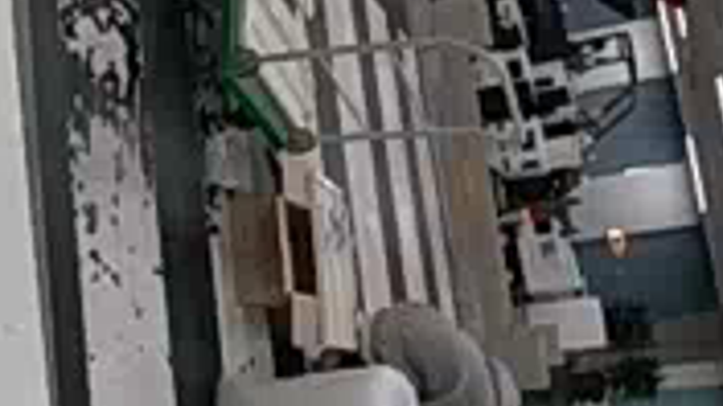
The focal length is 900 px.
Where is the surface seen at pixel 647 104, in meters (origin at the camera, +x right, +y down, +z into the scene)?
(3.716, -1.319, 12.249)

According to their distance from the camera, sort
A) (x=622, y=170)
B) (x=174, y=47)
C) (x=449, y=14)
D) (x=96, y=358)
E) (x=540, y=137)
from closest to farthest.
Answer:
(x=96, y=358) < (x=174, y=47) < (x=449, y=14) < (x=540, y=137) < (x=622, y=170)

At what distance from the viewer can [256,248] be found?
9.197 ft

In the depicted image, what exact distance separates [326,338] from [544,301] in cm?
770.7

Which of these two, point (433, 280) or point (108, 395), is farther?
point (433, 280)

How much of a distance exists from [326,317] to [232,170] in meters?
0.598

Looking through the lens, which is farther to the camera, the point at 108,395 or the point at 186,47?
the point at 186,47

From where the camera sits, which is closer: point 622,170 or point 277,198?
point 277,198

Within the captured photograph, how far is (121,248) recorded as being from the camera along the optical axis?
2.147 meters

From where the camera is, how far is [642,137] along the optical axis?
1232.6 cm

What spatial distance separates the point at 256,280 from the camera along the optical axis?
9.173ft

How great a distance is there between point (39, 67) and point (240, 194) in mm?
1146

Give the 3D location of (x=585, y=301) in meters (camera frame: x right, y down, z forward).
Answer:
(2.516, 1.116, 10.670)

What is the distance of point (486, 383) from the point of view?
10.182 ft

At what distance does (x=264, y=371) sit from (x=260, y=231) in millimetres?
486

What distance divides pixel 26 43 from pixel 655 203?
37.414ft

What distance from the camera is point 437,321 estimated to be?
3.112 meters

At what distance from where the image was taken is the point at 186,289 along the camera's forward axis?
2.480 m

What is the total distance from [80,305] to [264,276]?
913 mm

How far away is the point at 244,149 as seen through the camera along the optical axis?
10.093ft

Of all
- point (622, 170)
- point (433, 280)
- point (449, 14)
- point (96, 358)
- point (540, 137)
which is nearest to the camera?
point (96, 358)

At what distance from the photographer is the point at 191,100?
269.3 centimetres

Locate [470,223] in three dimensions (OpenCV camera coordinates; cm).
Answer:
(85.0, 15.8, 738.5)
